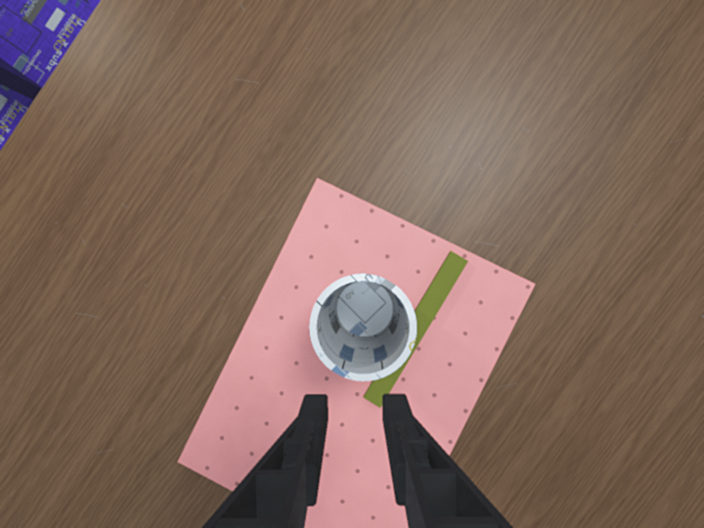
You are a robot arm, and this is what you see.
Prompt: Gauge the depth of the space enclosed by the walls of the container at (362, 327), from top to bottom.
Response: 10.4 centimeters

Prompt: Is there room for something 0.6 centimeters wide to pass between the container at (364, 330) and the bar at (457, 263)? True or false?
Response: True

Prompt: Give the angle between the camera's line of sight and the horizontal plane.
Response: 87 degrees

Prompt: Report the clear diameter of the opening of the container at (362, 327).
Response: 5.6 centimeters

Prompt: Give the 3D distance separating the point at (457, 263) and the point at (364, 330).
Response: 10.0 centimeters

